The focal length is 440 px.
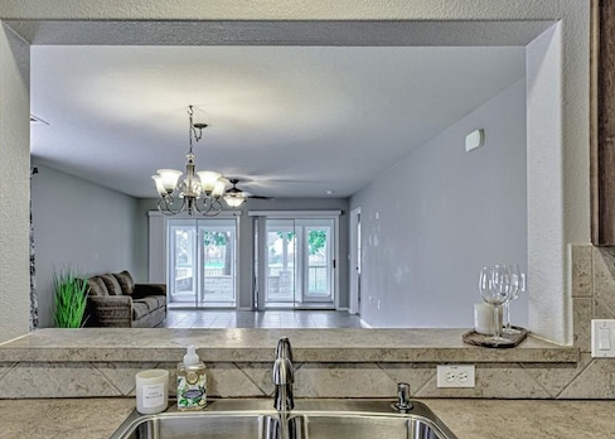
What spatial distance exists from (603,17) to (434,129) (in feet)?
9.01

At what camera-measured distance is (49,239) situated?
5.65 metres

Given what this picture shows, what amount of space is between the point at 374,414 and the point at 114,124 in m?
3.50

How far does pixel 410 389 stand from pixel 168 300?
8933 millimetres

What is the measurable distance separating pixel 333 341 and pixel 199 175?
2985mm

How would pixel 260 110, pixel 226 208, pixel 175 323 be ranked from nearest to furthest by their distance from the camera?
pixel 260 110
pixel 175 323
pixel 226 208

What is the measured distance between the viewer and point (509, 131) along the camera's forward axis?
3065 mm

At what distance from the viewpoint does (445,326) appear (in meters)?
3.94

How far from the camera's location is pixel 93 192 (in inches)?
284

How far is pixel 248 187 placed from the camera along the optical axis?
780cm

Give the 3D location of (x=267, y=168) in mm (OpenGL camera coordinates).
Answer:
(-550, 686, -6030)

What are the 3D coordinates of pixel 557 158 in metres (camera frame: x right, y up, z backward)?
(0.80, 0.19, -1.48)

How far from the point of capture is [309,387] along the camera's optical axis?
4.43 ft

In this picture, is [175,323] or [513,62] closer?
[513,62]

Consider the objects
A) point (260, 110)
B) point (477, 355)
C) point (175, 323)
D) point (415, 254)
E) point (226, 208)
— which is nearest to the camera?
point (477, 355)

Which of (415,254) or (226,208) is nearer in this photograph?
(415,254)

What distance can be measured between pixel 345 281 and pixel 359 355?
27.6 feet

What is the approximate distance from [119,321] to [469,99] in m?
4.98

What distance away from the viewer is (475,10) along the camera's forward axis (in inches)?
57.9

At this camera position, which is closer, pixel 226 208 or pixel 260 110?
pixel 260 110

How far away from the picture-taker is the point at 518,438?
112 cm

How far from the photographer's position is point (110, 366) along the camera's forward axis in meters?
1.32

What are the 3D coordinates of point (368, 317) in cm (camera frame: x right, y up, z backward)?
(104, -170, -763)
